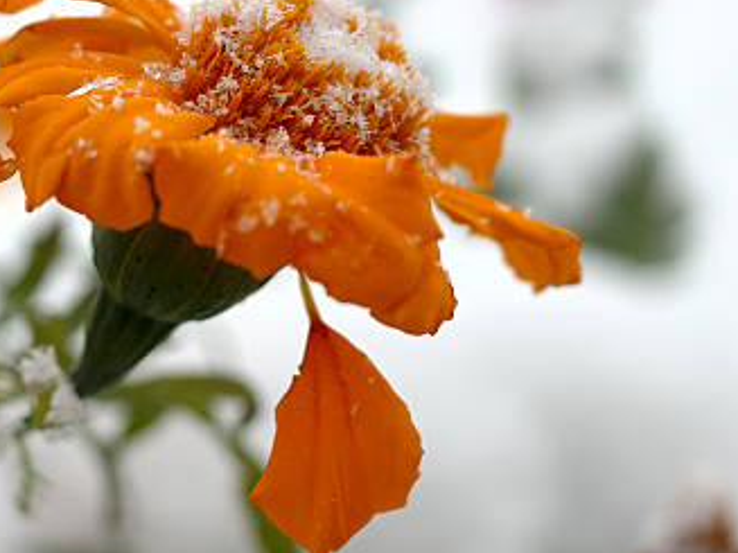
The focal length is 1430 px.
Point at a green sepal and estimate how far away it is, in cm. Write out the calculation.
Position in the image: (150, 296)
Opposite edges: (73, 373), (213, 249)
Apparent span = √((213 − 73)² + (373 − 249)²) = 187 px
True span ≈ 1.3 cm
Distance from the camera = focal length × true span / apparent span = 1430 × 1.3 / 187 = 9.9 cm
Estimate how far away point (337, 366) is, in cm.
9.8
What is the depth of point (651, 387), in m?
0.206
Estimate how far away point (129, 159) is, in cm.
9.0
